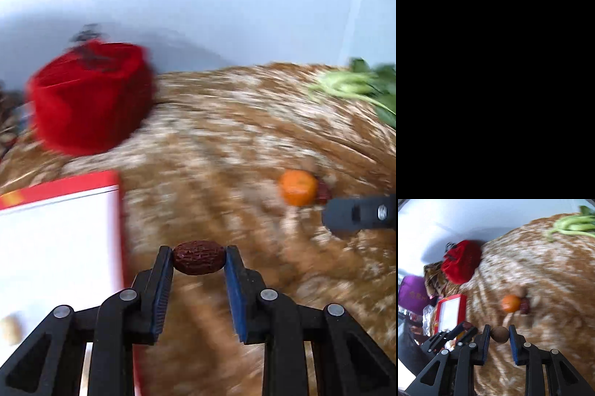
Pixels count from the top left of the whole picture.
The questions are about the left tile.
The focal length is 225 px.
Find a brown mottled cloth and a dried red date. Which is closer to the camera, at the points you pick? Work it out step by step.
Brown mottled cloth: at (226, 137), depth ≈ 23.7 cm
Dried red date: at (197, 257), depth ≈ 10.8 cm
Depths: 10.8 < 23.7
Answer: dried red date
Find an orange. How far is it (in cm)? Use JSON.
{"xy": [298, 187], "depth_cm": 18.7}
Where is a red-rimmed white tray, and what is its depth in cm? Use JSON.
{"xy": [37, 188], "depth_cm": 18.9}
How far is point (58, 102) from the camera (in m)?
0.18
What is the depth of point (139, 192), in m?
0.20
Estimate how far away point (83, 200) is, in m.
0.20
